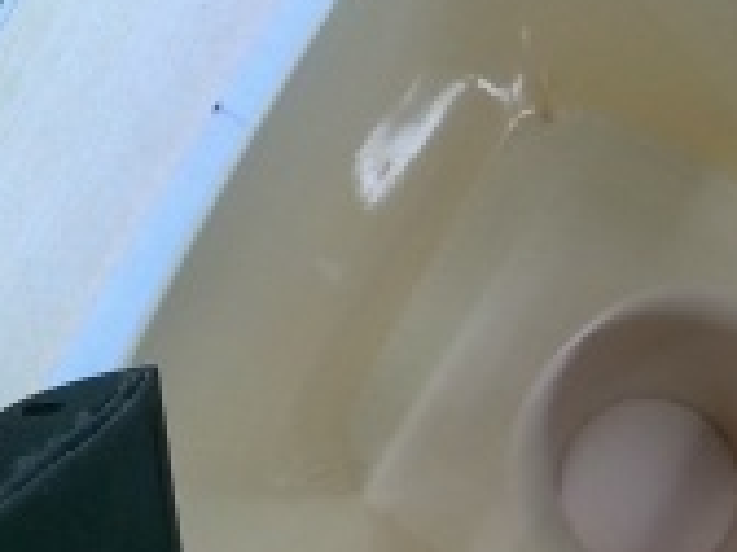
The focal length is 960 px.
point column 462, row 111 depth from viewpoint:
0.240 m
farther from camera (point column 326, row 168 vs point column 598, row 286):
point column 598, row 286
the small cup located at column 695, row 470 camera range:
0.267 m
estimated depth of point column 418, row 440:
0.290 m
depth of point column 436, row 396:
0.290 m
